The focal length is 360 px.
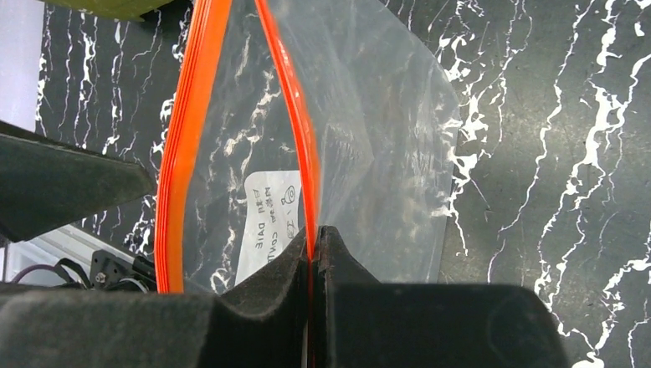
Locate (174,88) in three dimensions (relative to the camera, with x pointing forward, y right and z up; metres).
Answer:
(0.454, -0.187, 0.118)

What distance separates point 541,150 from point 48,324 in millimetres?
352

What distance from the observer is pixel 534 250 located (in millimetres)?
319

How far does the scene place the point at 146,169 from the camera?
48.3cm

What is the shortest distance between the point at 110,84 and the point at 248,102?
22.2cm

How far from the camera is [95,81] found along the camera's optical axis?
50.4 centimetres

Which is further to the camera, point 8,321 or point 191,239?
point 191,239

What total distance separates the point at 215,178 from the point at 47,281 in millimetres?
372

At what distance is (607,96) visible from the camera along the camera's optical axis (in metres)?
0.288

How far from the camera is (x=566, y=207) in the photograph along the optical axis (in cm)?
30.6

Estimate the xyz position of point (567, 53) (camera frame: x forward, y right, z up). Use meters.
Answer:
(0.297, 0.202, 0.109)

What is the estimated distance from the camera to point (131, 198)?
7.25 inches

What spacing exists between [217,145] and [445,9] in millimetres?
279

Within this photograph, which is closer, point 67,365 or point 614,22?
point 67,365

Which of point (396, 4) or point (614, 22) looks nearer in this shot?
point (614, 22)

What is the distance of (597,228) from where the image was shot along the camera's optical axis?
299mm

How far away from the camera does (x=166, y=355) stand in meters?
0.031

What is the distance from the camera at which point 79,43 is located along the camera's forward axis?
51.0cm

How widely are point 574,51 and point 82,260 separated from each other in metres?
0.665

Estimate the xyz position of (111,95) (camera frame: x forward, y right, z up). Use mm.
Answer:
(496, -289, 119)

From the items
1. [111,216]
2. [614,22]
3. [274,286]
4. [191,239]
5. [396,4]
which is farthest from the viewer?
[111,216]

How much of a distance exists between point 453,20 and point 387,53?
0.079 meters

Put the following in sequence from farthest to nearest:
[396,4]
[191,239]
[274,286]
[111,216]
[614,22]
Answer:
[111,216]
[191,239]
[396,4]
[614,22]
[274,286]
